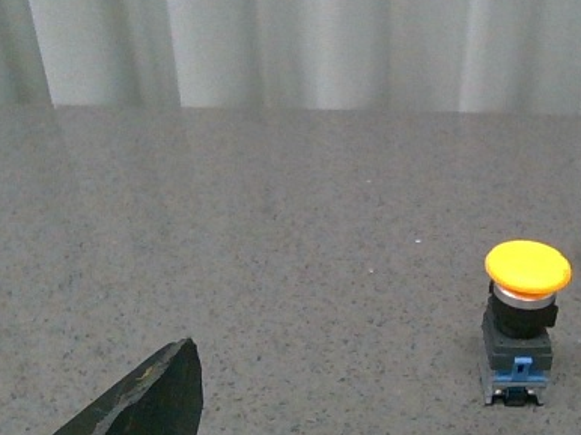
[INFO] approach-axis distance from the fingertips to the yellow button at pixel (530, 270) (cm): 14.4
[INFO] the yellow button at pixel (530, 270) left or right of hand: right
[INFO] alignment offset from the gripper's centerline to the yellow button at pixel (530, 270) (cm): right: 5.7; down: 8.0
